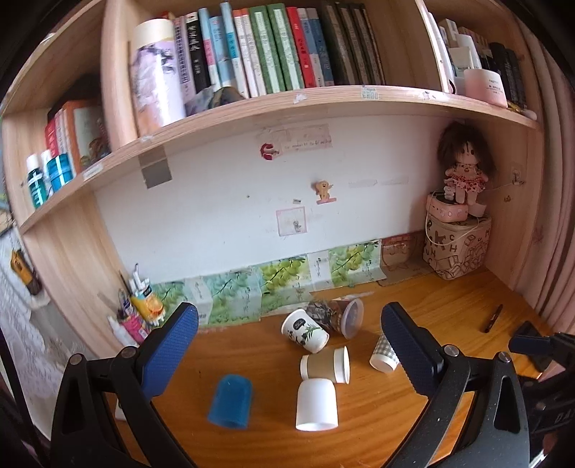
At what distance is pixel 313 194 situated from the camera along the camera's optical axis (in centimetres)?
52.3

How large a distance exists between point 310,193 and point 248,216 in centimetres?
16.0

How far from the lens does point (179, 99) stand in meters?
0.206

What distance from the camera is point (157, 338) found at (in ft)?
0.240

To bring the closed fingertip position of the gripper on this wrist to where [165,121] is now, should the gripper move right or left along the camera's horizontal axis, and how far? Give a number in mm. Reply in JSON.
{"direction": "left", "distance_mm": 137}

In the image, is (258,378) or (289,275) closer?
(258,378)

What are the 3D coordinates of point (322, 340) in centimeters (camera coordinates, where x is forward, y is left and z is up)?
(41.1, -7.1, -20.2)

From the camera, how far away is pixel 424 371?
0.198 feet

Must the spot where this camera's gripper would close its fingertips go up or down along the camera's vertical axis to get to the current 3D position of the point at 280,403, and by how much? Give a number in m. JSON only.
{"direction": "down", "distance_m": 0.268}

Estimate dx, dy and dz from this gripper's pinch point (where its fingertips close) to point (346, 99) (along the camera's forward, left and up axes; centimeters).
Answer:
(4.5, -5.7, 17.0)

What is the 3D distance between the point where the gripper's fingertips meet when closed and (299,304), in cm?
44.6

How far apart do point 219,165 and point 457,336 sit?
2.198 feet

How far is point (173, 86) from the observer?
0.189 meters

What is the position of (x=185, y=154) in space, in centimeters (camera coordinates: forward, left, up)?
(45.2, 24.1, 20.3)

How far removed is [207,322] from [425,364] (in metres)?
0.598

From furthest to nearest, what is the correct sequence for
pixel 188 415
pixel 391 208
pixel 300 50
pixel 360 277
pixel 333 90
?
1. pixel 360 277
2. pixel 391 208
3. pixel 188 415
4. pixel 300 50
5. pixel 333 90

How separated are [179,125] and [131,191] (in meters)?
0.433

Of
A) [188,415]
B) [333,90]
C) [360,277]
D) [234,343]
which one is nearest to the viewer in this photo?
[333,90]

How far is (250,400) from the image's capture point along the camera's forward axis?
322 millimetres

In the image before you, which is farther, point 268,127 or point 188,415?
point 268,127

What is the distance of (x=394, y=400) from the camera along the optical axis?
281mm

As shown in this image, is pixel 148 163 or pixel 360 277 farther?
pixel 360 277

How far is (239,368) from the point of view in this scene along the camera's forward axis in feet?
1.370

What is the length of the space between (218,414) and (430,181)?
0.741 m

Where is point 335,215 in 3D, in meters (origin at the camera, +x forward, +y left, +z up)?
(0.552, -0.121, 0.063)

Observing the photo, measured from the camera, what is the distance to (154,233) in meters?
0.531

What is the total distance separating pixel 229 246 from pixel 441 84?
0.561 metres
